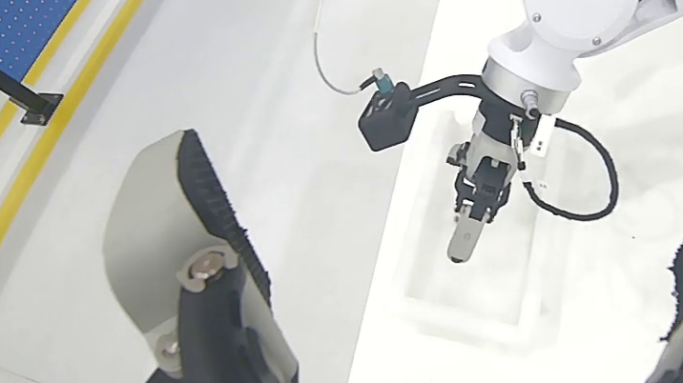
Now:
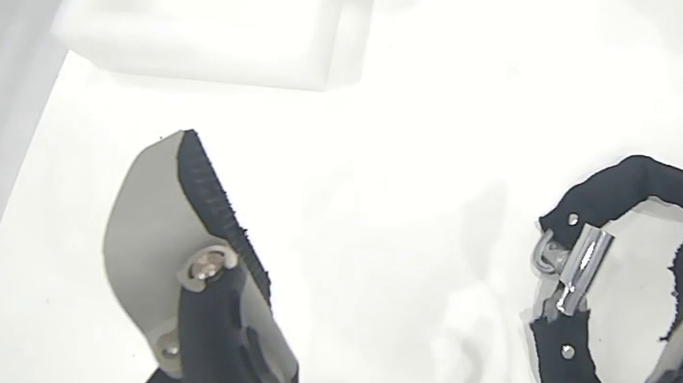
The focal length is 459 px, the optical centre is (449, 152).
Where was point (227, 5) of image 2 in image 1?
[463, 287]
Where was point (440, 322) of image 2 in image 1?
out of view
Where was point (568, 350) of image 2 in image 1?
out of view
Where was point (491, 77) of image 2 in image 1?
[641, 333]
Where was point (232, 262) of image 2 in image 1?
on the gripper
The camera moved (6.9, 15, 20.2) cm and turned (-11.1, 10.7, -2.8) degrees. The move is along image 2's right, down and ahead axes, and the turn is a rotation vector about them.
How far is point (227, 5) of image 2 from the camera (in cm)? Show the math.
Match in image 1: (463, 287)
Lens distortion: small
Without the rotation = (463, 287) rotated by (11.1, -10.7, 2.8) degrees = (373, 194)
Disparity in y = 194 − 5 = 189 px
Pixels from centre = 194 − 152 = 42 px
Depth = (focal length × move down − pixels from centre × move ahead) / disparity = (459 × 15 − 42 × 20.2) / 189 = (6885 − 848.4) / 189 = 6036.6 / 189 = 31.9 cm
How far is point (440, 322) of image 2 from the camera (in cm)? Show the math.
Match in image 1: out of view, so can't triangulate
Depth by eye ≈ 27.0 cm
